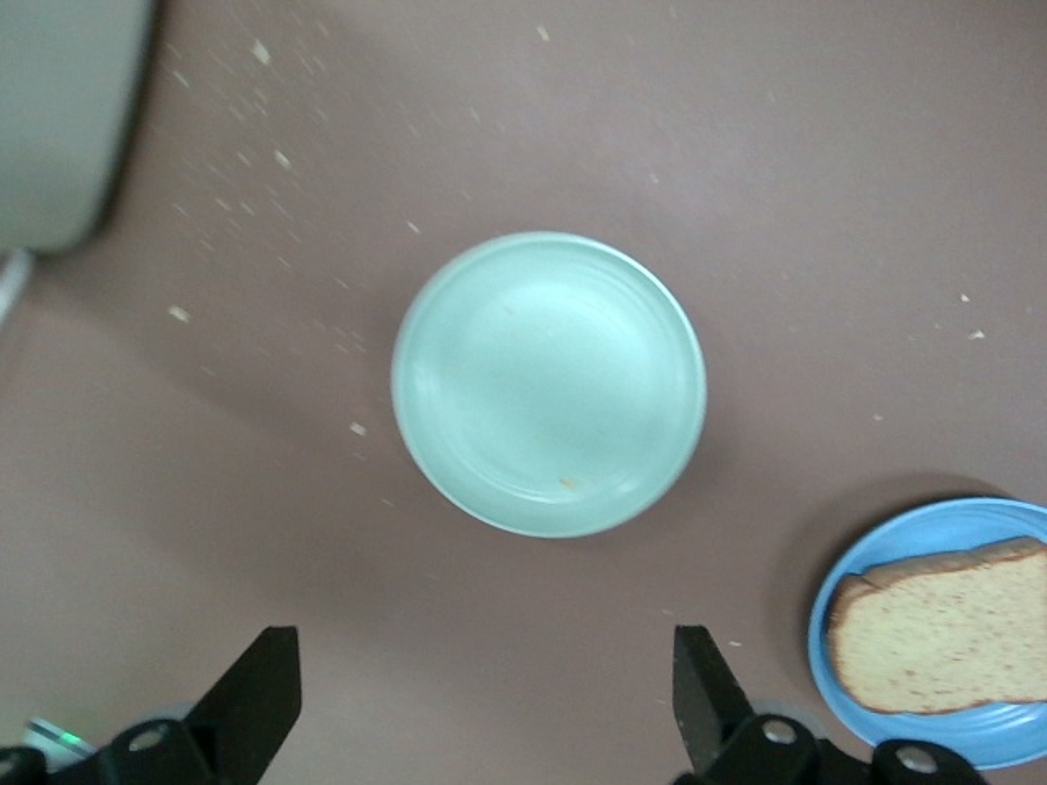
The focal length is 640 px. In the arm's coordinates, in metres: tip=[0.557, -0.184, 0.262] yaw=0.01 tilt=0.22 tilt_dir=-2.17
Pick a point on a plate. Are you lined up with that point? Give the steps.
Plate: pixel (984, 522)
Going straight down, the gripper lands at: (564, 384)
Gap right in the image ≈ 0.270 m
Gap up in the image ≈ -0.086 m
Image right, in the arm's axes = (cos(yaw), sin(yaw)) = (cos(0.01), sin(0.01)) = (1.000, 0.010)
Image up, in the arm's axes = (-sin(yaw), cos(yaw)) = (-0.010, 1.000)
Move = gap right × image right + gap up × image up = 0.270 × (1.000, 0.010) + (-0.086) × (-0.010, 1.000) = (0.271, -0.083) m
New position = tip + move = (0.557, -0.184) + (0.271, -0.083) = (0.828, -0.267) m
Distance to move = √(0.271² + (-0.083)²) = 0.283 m
Lined up (within 0.02 m)? 0.283 ≥ 0.02, so no
